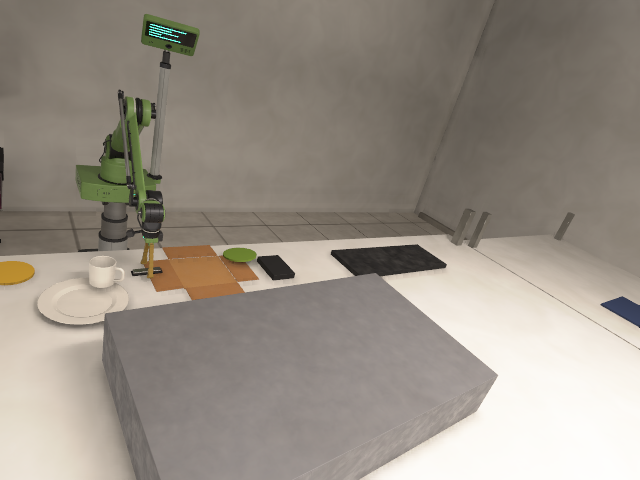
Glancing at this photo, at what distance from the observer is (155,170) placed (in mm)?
2413

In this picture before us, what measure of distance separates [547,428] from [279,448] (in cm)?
110.6

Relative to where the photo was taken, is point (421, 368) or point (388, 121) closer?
point (421, 368)

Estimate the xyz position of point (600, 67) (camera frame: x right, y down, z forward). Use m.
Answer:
(2.946, -1.812, 4.237)

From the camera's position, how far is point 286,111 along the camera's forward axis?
14.041 ft

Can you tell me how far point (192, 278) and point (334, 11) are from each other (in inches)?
135.14

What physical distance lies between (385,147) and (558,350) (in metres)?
3.764

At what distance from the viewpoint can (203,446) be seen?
2.860 feet

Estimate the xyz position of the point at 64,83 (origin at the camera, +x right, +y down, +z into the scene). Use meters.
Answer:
(-1.980, -1.213, 3.126)

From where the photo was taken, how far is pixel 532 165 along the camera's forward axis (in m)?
4.835

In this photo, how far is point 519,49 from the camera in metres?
4.906

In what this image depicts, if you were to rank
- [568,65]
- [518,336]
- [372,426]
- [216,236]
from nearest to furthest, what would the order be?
[372,426] → [518,336] → [216,236] → [568,65]

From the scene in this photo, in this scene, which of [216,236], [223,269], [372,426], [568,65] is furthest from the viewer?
[568,65]

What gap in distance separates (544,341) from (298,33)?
3.442 metres

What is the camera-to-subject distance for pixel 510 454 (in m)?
1.321

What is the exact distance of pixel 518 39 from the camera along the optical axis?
491.1 cm

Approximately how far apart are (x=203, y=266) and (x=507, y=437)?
138.6cm

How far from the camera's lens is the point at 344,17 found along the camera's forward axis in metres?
4.130

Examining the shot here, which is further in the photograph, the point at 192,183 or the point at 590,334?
the point at 192,183

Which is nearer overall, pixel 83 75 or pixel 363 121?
pixel 83 75

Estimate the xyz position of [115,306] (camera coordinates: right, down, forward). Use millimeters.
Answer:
(-732, 238, 1444)

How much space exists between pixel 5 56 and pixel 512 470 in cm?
383.8

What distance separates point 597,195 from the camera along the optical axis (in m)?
4.304
